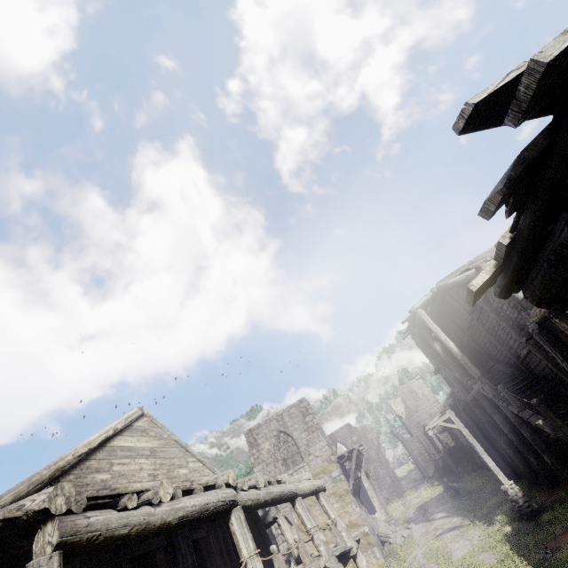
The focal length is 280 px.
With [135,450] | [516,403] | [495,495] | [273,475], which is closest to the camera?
[135,450]

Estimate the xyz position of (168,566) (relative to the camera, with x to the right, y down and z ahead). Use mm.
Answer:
(-2977, 7267, 7301)

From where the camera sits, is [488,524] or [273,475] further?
[273,475]

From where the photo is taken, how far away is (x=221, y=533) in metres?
9.53

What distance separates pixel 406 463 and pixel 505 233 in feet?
280

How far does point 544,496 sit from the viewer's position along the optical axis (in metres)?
13.6

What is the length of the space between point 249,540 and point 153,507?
2782mm

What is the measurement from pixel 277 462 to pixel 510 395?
55.1 ft

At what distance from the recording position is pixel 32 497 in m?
4.75

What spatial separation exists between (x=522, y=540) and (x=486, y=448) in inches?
479

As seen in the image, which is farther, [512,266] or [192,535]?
[192,535]

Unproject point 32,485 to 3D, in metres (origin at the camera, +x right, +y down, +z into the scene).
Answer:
(-5.69, 4.56, 6.42)

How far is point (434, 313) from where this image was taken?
22.1m

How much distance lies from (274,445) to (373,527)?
30.6ft

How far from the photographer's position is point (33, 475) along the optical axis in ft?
21.8

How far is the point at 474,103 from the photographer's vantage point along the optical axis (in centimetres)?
244

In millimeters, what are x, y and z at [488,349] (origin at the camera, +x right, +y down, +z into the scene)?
(12515, 3991, 17375)

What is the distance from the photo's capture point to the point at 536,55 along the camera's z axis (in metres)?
1.92

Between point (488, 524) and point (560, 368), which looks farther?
point (488, 524)

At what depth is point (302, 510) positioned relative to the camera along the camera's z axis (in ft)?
33.8

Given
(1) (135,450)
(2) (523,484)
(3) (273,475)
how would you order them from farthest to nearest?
(3) (273,475) → (2) (523,484) → (1) (135,450)

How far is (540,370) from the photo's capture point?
1375 cm

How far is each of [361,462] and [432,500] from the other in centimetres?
784
